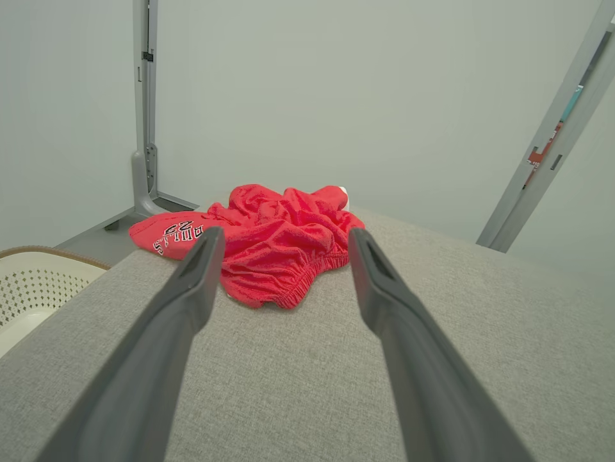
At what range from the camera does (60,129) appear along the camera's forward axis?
1.896ft

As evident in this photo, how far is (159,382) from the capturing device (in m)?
0.061

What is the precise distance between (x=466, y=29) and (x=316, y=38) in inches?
12.38

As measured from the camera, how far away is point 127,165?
806mm

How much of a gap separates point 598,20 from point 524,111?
0.195m

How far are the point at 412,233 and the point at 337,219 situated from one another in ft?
0.518

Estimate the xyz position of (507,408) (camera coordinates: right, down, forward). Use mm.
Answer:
(155, 138, 256)

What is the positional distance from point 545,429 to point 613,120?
696 mm

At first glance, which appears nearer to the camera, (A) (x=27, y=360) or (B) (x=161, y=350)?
(B) (x=161, y=350)

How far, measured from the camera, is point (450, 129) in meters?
0.728

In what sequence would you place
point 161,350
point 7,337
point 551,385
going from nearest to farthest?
1. point 161,350
2. point 551,385
3. point 7,337

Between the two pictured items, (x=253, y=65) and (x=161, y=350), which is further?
(x=253, y=65)

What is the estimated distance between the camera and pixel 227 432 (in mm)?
200

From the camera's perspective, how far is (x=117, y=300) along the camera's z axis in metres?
0.267

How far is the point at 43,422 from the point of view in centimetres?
18.1

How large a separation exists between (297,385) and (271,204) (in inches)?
7.12

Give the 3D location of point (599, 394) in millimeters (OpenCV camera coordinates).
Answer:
(253, 142, 286)

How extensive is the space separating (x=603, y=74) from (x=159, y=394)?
0.893 m

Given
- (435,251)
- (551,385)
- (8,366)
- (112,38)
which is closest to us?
(8,366)

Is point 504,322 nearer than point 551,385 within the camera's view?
No

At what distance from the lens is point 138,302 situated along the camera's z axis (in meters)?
0.267

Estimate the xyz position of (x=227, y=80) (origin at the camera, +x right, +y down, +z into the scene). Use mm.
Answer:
(-214, -405, 805)

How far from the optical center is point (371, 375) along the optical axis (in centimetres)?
25.4
